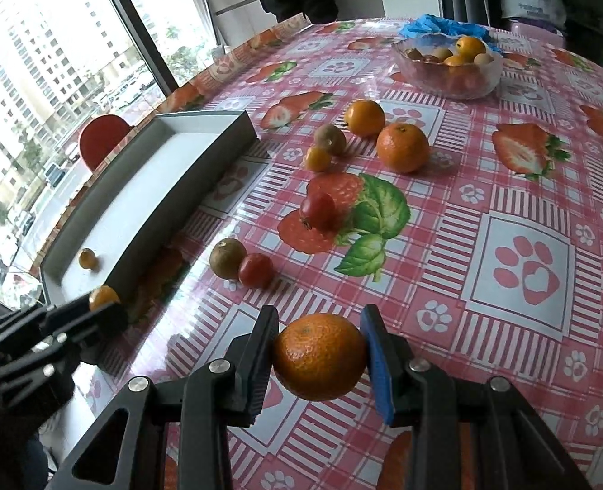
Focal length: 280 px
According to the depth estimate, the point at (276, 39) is 490 mm from the camera.
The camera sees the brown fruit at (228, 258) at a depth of 171 mm.
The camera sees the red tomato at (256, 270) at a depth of 165 mm.
